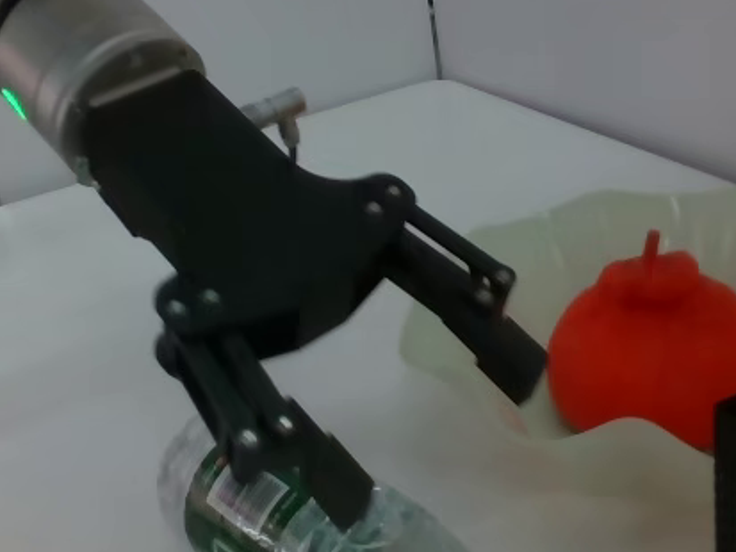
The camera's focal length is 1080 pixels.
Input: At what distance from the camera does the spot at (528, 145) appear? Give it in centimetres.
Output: about 79.5 centimetres
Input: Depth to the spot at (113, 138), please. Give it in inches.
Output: about 12.2 inches
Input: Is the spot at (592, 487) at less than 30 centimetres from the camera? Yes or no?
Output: no
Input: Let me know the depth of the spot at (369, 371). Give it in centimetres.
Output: about 54.8 centimetres
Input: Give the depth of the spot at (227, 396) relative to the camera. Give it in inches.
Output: about 10.8 inches
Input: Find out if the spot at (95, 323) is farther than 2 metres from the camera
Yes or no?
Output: no
